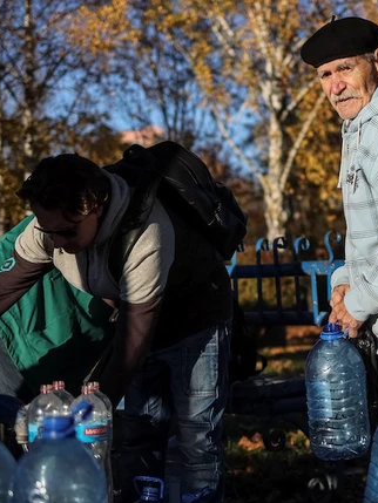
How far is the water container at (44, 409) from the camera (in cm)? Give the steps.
Endpoints: (62, 381), (28, 446)
Real size ≈ 25.7 cm
Apparent size = √((62 − 28)² + (446 − 381)²) = 73 px
Focal length ≈ 1020 px
Depth = focal length × real size / apparent size = 1020 × 25.7 / 73 = 359.1 cm
